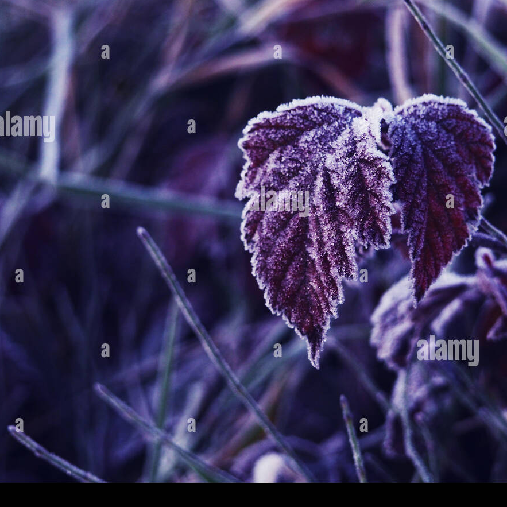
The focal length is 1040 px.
Find the distance between the blurry stem at (x=217, y=355) and the camera. In cm, please. 23.4 cm.
Find the distance between the spot at pixel (x=340, y=150) and the camera. In cm, please. 20.1 cm.
Find the distance between the spot at pixel (x=460, y=352) and the camera. In cm, please. 26.8 cm.
Find the distance between the spot at pixel (x=374, y=229) and the camera. In cm, please. 19.4 cm.
Find the distance between the spot at pixel (x=440, y=205) and the camera. In cm, please. 19.9 cm.
